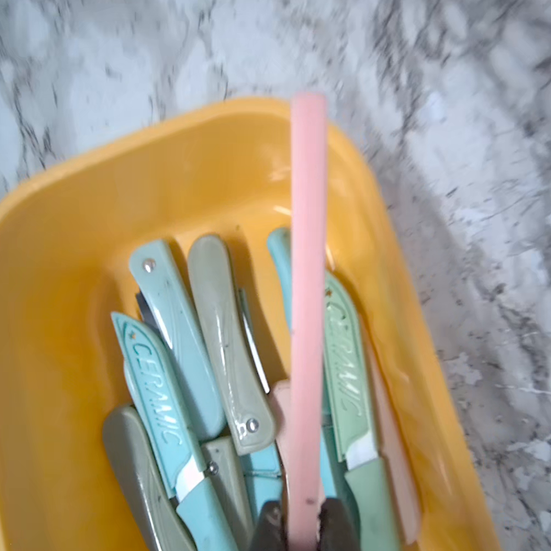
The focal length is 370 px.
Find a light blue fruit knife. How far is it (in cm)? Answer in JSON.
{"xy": [152, 382], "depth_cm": 17.6}
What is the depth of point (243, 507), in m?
0.170
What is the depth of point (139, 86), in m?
0.213
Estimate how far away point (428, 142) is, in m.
0.193
